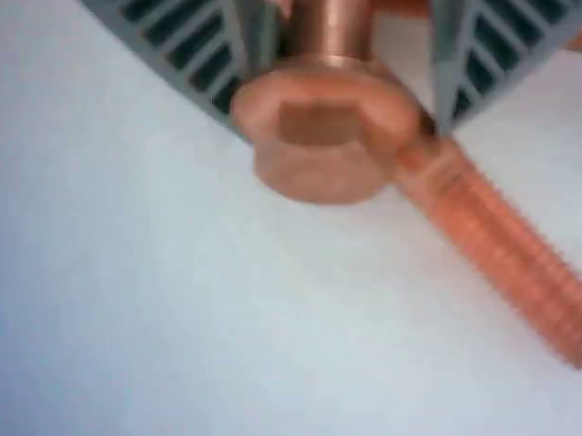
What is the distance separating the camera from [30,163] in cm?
13.5

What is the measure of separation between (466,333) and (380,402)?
38mm

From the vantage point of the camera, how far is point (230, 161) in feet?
0.42

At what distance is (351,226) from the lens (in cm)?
13.0

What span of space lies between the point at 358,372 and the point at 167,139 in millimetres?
98

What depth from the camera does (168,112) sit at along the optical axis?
0.13 meters

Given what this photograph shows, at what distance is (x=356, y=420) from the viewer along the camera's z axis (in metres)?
0.15

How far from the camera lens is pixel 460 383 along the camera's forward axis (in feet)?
0.46

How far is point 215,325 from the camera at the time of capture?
14.4 cm

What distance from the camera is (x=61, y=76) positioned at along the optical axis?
12.7cm

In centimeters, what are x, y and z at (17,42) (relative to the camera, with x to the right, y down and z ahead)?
(-8.2, -5.2, 12.5)

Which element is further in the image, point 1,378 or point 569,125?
point 1,378

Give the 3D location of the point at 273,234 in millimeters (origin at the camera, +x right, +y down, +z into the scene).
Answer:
(-6, 5, 133)

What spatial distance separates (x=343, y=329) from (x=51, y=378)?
0.11 meters

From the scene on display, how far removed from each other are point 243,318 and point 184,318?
0.02 metres
